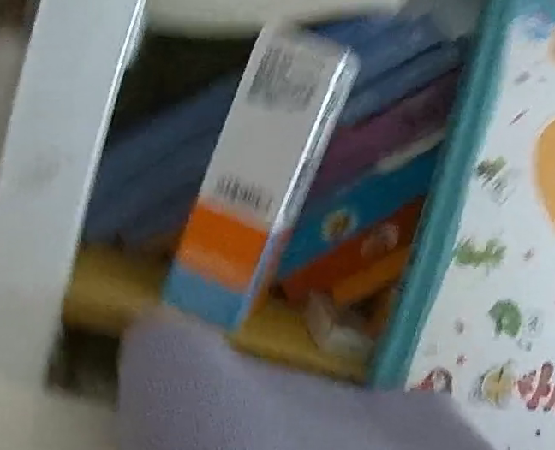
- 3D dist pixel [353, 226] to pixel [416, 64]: 104 mm
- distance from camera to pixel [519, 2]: 325 mm
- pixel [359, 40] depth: 355 mm
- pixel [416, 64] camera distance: 363 mm
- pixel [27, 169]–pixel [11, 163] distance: 8 mm
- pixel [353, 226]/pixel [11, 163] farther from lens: Pixel [353, 226]
